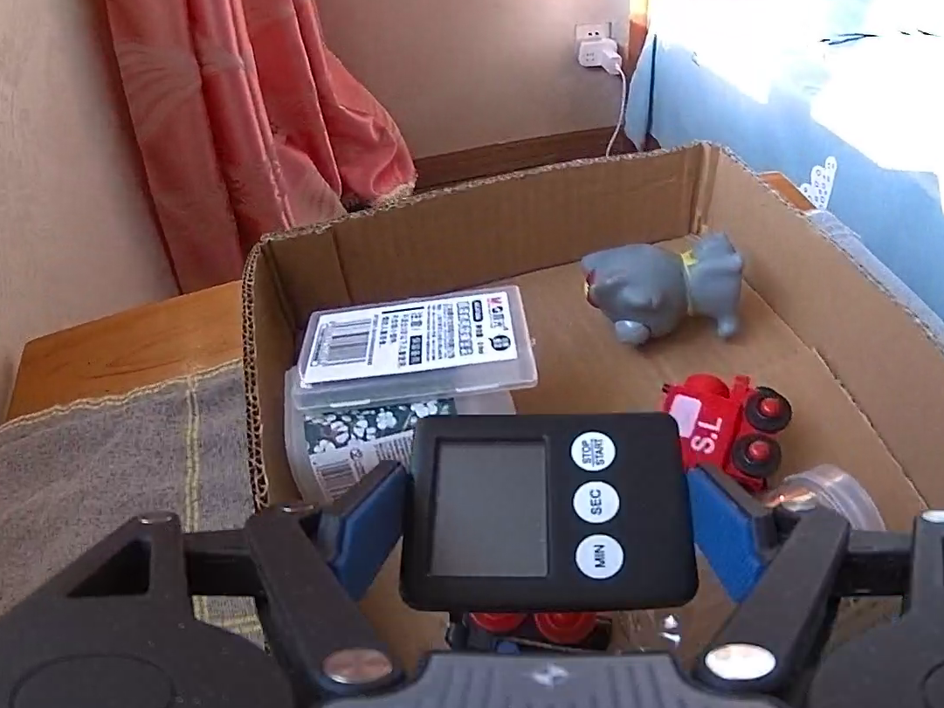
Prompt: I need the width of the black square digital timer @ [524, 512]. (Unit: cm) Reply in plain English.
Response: To fit around the black square digital timer @ [524, 512], the fingers should spread 6.3 cm.

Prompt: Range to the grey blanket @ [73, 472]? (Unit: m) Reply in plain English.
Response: The estimated depth of the grey blanket @ [73, 472] from the camera is 0.260 m.

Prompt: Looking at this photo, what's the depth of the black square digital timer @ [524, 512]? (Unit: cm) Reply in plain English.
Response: The depth of the black square digital timer @ [524, 512] is 13.9 cm.

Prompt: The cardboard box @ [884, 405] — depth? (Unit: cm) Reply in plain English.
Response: The z-distance from the camera to the cardboard box @ [884, 405] is 26.1 cm.

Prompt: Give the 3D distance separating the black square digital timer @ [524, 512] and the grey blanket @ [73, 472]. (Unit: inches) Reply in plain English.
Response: Straight-line distance, the black square digital timer @ [524, 512] to the grey blanket @ [73, 472]: 10.5 in.

